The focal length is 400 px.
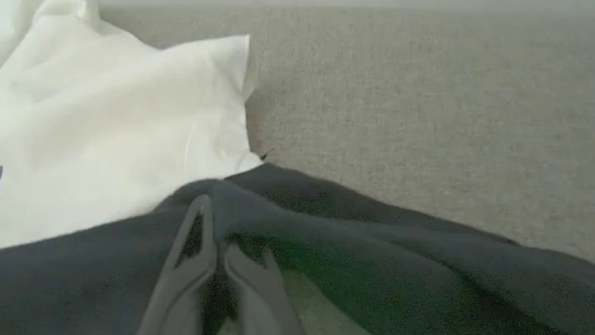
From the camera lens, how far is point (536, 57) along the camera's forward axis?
28.2cm

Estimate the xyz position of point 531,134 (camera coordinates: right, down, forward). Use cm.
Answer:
(12.2, -1.8, 23.6)

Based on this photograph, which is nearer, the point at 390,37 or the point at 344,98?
the point at 344,98

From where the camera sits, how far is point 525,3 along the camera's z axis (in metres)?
0.41

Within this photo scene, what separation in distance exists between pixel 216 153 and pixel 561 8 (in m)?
0.38

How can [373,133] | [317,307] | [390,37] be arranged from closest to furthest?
[317,307] < [373,133] < [390,37]

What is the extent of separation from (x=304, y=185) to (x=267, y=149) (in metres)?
0.04

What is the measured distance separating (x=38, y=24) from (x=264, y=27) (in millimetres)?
157

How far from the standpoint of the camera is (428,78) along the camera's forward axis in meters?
0.26

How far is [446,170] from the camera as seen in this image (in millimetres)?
216

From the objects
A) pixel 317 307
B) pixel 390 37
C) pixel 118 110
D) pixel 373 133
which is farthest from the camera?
pixel 390 37

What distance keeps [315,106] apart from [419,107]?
0.06m

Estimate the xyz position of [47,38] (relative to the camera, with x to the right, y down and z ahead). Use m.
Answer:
(-0.157, -0.081, 0.227)

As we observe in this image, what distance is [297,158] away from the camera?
0.701ft

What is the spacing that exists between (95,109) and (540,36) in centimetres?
29.4

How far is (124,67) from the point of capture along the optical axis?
0.20 m

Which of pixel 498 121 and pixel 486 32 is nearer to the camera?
pixel 498 121

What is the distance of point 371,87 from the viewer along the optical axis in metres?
0.25

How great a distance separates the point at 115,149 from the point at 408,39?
209 mm

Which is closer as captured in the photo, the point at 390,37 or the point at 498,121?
the point at 498,121

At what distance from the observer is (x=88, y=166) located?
0.605 feet

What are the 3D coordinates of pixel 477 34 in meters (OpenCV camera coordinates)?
(0.122, -0.091, 0.299)

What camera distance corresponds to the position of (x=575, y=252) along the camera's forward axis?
0.632 feet
